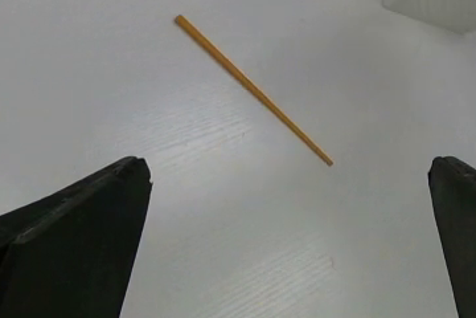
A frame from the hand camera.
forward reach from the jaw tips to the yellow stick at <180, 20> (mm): 251
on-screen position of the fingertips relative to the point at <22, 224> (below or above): above
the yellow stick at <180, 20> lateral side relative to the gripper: left
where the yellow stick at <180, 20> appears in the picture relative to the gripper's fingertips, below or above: above
